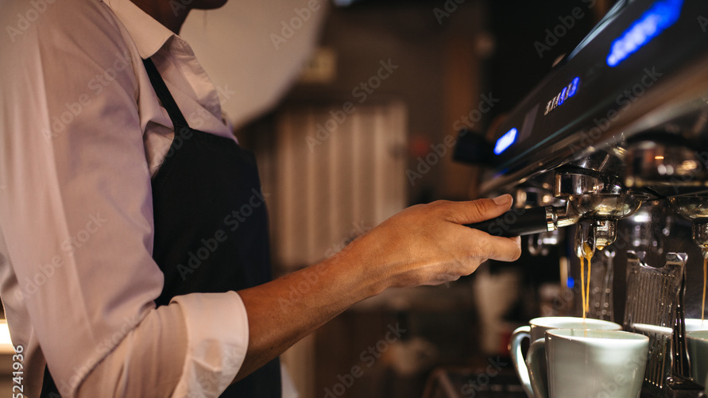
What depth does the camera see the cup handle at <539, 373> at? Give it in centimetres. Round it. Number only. 54
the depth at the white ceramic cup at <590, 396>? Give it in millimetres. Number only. 472
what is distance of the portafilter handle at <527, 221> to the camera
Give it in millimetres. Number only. 528
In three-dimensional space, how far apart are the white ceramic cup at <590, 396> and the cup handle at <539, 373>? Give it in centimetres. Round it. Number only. 7
